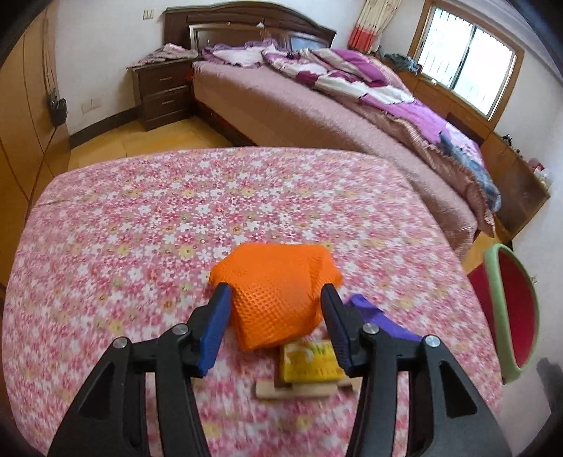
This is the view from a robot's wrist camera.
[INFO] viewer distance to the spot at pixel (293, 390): 4 inches
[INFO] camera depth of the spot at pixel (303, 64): 45 inches
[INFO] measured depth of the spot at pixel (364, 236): 8 inches
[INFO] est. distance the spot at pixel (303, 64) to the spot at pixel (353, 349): 64 inches
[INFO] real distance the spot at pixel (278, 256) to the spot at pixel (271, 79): 46 inches
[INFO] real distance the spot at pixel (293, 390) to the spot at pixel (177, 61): 68 inches
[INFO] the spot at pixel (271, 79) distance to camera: 38 inches
